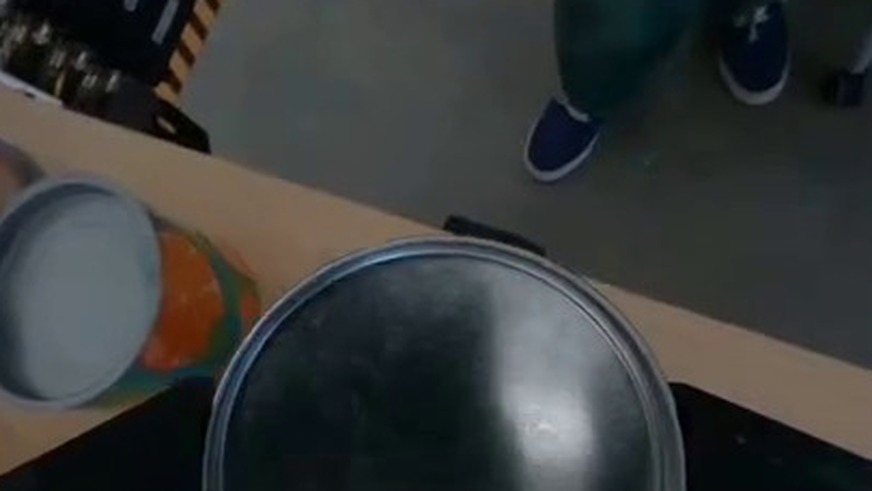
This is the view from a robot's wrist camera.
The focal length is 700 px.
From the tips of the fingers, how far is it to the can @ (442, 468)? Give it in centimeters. 1.3 centimeters.
